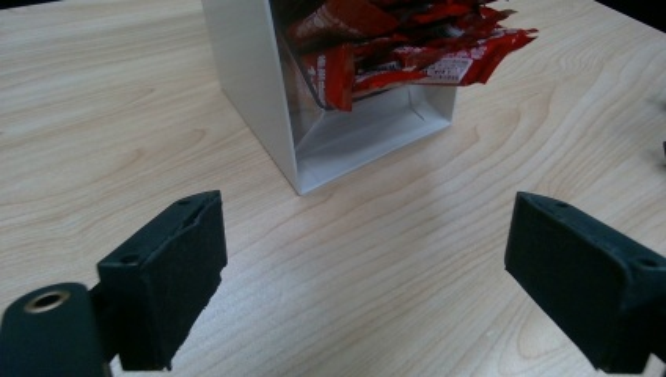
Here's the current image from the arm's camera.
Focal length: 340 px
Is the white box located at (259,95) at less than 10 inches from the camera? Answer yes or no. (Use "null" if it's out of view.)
Yes.
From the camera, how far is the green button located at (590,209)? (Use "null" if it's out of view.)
null
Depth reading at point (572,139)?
10.6 inches.
